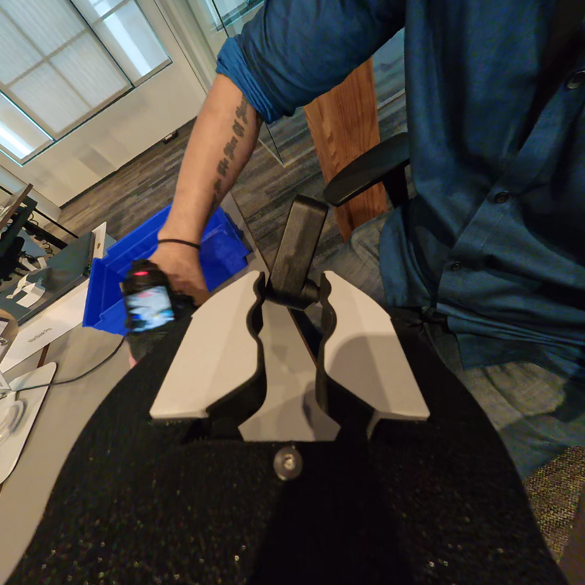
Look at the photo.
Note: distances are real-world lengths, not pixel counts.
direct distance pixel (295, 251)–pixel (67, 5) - 5.5 m
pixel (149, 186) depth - 3.4 m
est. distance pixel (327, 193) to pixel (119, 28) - 5.1 m
